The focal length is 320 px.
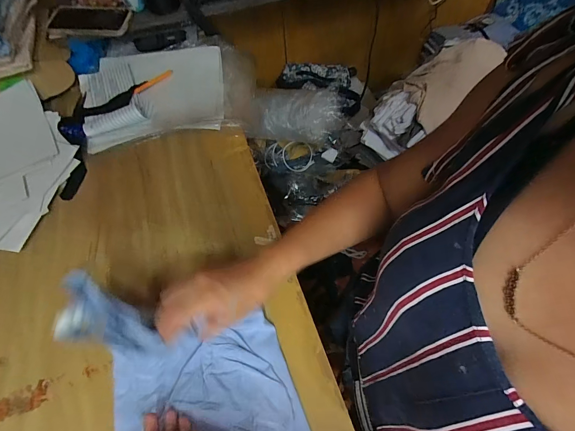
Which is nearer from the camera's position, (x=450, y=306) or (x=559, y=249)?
(x=559, y=249)

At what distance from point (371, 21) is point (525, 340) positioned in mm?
1028

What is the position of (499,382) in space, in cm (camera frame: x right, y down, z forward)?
(12.0, 9.4, 17.4)

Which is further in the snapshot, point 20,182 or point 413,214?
point 20,182

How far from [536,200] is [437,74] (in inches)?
29.69

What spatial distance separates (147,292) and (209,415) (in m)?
0.184

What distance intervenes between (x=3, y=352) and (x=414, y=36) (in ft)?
4.444

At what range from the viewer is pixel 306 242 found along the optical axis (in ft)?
1.151

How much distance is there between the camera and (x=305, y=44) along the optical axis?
3.216ft

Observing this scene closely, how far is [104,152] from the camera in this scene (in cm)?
57.0

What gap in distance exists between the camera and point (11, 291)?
46.5 centimetres

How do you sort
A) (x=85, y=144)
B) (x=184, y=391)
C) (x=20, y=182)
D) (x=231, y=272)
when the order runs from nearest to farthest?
(x=231, y=272)
(x=184, y=391)
(x=20, y=182)
(x=85, y=144)

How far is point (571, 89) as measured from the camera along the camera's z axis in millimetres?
167

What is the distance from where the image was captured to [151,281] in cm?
45.4

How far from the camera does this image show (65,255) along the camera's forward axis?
483 mm

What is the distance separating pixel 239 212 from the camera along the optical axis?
1.671ft

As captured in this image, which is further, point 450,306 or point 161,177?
point 161,177

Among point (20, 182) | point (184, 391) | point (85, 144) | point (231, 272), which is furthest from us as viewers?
point (85, 144)

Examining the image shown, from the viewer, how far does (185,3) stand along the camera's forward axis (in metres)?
0.683

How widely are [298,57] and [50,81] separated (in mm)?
701

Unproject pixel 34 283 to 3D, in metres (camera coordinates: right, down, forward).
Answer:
(-0.364, 0.098, 0.468)

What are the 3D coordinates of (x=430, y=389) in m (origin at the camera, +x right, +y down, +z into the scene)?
(0.100, 0.122, 0.217)

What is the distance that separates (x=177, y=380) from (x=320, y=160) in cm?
71.3
